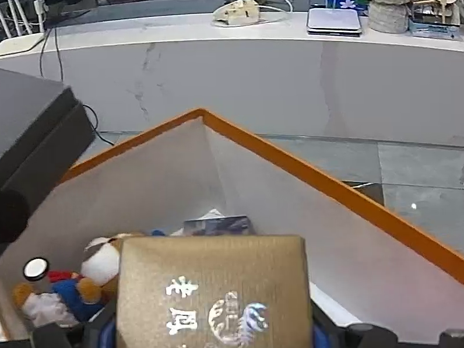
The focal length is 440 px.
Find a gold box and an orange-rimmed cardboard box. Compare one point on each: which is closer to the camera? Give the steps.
Gold box: at (214, 325), depth ≈ 11.2 cm
Orange-rimmed cardboard box: at (379, 270), depth ≈ 26.5 cm
Comparison: 11.2 < 26.5
Closer: gold box
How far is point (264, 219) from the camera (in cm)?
34.5
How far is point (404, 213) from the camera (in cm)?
96.3
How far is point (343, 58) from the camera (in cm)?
105.9
